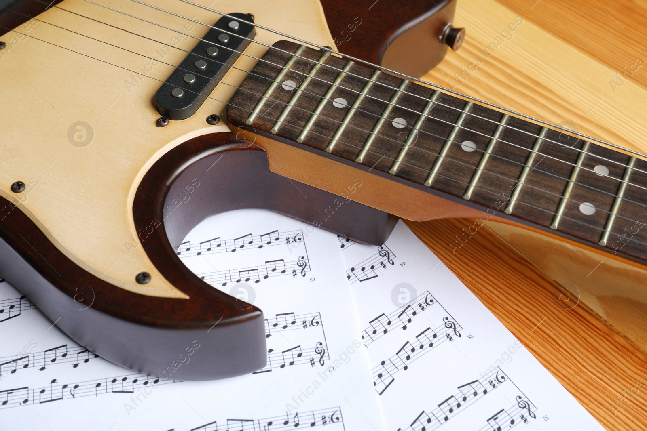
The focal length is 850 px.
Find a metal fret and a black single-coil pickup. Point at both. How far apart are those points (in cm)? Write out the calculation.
Metal fret: at (569, 186), depth ~ 42.1 cm
Black single-coil pickup: at (204, 67), depth ~ 47.4 cm
Gap in the image plane ~ 19.9 cm
Depth gap = 47.4 - 42.1 = 5.3 cm
Total distance = sqrt(gap in the image plane**2 + depth gap**2) = sqrt(19.9**2 + 5.3**2) = 20.6 cm
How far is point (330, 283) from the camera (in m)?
0.49
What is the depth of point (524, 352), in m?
0.46
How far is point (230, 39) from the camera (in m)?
0.49
